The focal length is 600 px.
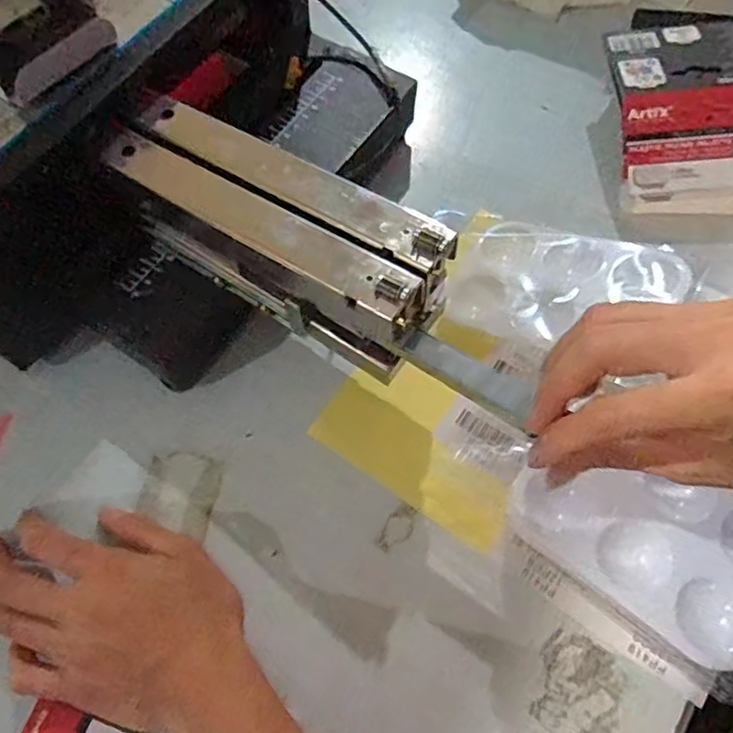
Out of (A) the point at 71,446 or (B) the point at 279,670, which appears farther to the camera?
(A) the point at 71,446

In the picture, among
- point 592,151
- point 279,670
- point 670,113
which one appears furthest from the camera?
point 592,151

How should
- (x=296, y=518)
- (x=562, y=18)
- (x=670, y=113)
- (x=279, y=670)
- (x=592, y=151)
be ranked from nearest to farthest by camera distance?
(x=279, y=670) → (x=296, y=518) → (x=670, y=113) → (x=592, y=151) → (x=562, y=18)

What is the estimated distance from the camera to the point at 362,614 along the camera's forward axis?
0.31 meters

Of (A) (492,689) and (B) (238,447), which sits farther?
(B) (238,447)

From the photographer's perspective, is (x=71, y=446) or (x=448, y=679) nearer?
(x=448, y=679)

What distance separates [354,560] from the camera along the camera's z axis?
0.33m

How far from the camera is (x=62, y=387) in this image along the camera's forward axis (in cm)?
35.9

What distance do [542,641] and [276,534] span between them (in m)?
0.15

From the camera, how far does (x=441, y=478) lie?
340 millimetres

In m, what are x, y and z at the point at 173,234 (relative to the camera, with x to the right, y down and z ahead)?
(-0.107, -0.072, 0.326)

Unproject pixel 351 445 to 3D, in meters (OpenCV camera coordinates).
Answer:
(-0.010, 0.046, 0.351)

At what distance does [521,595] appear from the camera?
31.7cm

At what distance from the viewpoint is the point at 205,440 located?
0.35 m

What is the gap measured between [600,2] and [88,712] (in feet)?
1.98

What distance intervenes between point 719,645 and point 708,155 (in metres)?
0.29

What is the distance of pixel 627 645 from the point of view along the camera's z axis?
308mm

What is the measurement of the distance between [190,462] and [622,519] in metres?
0.23

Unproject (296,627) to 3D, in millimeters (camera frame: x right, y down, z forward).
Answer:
(-37, 136, 308)

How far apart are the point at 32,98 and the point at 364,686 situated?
0.34m

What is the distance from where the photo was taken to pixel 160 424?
354 millimetres

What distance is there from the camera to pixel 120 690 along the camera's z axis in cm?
27.3

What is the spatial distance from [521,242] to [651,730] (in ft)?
0.89
